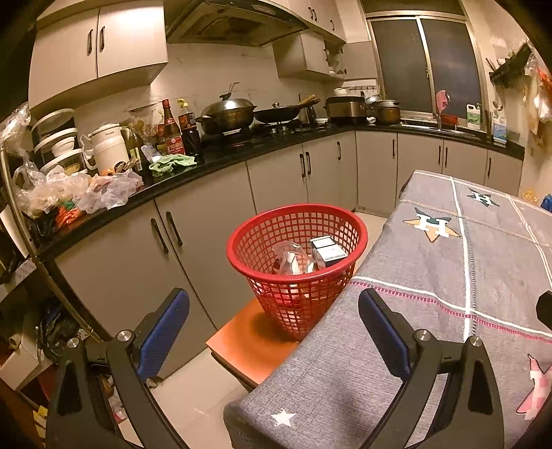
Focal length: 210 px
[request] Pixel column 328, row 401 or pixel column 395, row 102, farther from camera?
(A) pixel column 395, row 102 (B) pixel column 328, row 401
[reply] (A)
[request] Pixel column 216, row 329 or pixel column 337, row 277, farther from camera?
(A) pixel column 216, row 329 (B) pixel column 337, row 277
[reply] (A)
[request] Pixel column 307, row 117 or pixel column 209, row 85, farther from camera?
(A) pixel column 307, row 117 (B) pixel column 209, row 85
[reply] (A)
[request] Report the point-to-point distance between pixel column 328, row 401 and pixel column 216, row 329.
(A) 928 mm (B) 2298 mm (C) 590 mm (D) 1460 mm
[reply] (A)
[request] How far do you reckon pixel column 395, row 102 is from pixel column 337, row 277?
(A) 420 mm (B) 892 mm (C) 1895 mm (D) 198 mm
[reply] (C)
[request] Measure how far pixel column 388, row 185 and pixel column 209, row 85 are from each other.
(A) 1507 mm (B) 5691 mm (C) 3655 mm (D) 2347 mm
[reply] (A)
